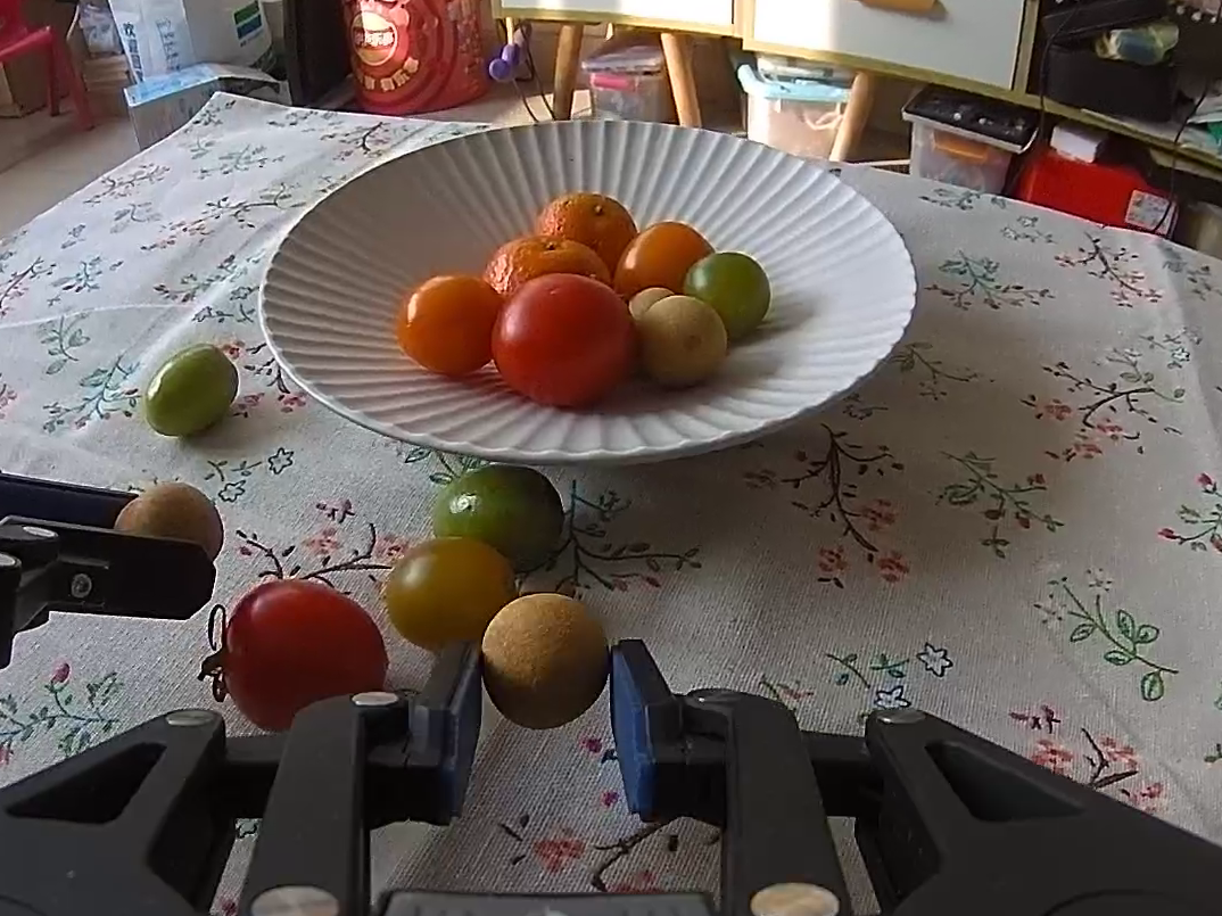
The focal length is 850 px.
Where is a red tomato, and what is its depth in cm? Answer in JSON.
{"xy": [564, 345], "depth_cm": 22.0}
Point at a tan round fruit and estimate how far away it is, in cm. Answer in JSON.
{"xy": [546, 648], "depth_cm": 14.0}
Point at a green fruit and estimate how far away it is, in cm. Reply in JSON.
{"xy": [508, 509], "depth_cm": 20.7}
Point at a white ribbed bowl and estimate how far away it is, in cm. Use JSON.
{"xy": [432, 212], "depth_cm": 31.0}
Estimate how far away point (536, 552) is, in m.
0.21
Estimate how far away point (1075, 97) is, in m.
0.84
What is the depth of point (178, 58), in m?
1.38
